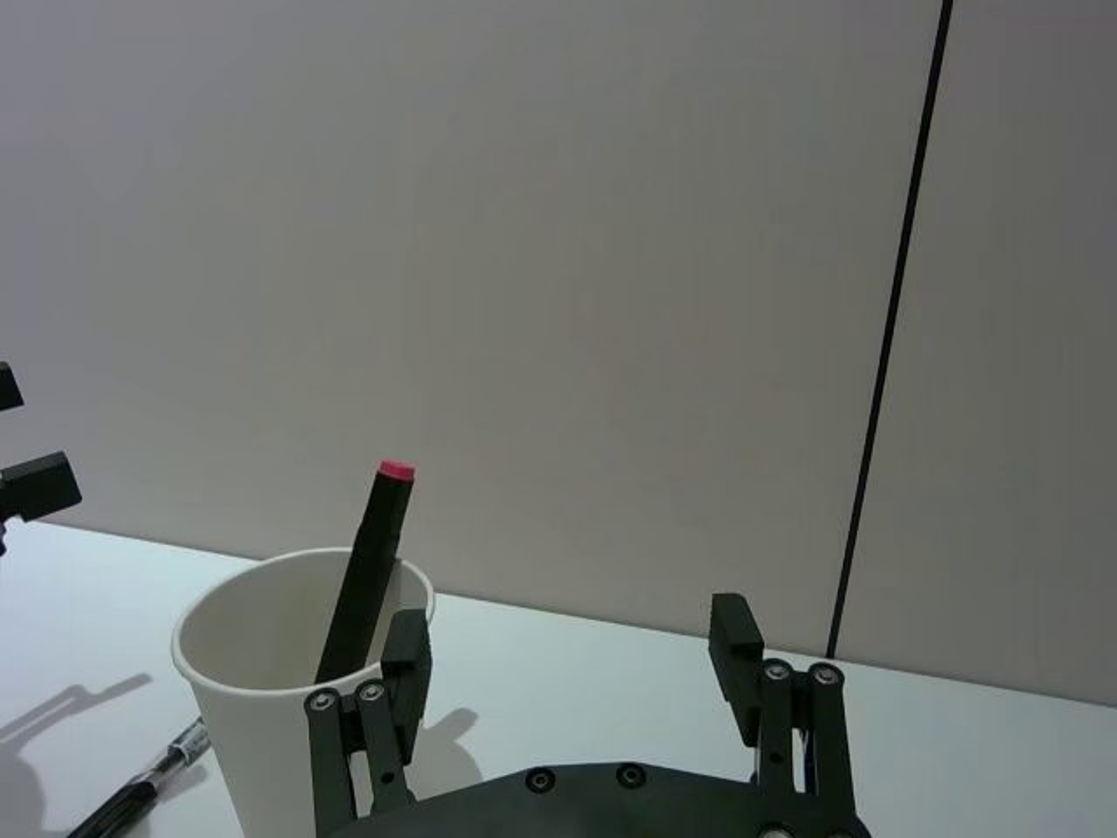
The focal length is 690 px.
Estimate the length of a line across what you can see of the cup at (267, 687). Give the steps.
Physical size ≈ 9.1 cm
Edge pixels: (222, 772), (343, 548)
Apparent size = √((343 − 222)² + (772 − 548)²) = 255 px
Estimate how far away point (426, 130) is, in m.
0.36
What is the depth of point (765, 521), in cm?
39.0
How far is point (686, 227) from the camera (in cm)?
34.7
